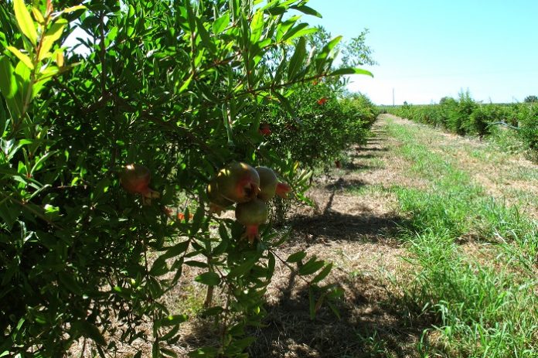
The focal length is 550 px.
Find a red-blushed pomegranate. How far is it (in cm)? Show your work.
Pixel: (252, 216)
Endpoints: (250, 242), (254, 198)
Size in the image = √((254 − 250)² + (242 − 198)²) = 44 px
True size ≈ 8.9 cm
Depth = focal length × true size / size in the image = 550 × 8.9 / 44 = 111.2 cm
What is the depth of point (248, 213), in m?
1.10
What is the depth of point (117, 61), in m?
1.43
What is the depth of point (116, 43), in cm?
142.9
